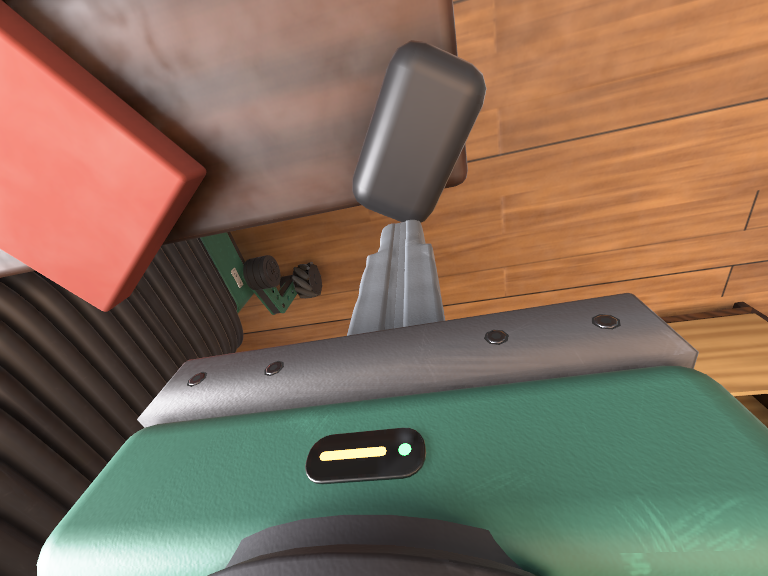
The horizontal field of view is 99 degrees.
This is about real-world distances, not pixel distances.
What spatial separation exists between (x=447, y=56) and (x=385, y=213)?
0.304ft

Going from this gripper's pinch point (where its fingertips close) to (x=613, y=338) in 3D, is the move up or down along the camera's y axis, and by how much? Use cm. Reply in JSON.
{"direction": "down", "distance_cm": 3.5}

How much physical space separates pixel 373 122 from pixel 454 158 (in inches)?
2.10

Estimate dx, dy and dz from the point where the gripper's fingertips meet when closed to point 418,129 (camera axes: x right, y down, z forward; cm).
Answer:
(0.8, -6.5, 0.4)

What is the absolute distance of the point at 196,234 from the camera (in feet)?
0.891

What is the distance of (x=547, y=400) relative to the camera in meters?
0.051

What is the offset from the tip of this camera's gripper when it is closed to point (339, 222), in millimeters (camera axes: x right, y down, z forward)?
(-156, -187, 871)

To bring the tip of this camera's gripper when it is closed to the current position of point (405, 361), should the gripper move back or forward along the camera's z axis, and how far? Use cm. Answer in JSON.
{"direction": "back", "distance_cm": 11.6}

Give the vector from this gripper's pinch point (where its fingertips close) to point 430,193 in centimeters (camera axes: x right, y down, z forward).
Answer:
(1.8, -3.4, 2.3)

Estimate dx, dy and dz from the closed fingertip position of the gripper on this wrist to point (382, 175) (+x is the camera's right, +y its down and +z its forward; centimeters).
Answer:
(-1.3, -4.4, 1.8)

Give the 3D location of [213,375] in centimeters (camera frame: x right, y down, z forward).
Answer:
(-4.2, 2.1, 7.9)

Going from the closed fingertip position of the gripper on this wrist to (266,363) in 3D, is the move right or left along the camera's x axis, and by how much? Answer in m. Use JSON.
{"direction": "left", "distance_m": 0.040}

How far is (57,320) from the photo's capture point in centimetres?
43.8

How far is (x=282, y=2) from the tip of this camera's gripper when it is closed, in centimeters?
15.8

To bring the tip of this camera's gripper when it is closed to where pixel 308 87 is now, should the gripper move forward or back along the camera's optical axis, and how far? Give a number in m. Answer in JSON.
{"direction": "forward", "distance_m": 0.027}

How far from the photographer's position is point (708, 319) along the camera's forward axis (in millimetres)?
1059

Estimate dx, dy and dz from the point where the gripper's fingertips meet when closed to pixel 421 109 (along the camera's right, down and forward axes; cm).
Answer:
(0.9, -7.4, -0.2)

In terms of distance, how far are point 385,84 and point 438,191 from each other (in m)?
0.068

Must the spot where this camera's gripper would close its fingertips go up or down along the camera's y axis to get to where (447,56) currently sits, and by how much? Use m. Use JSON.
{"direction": "up", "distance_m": 0.099}

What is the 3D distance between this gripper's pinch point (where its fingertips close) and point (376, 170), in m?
0.052
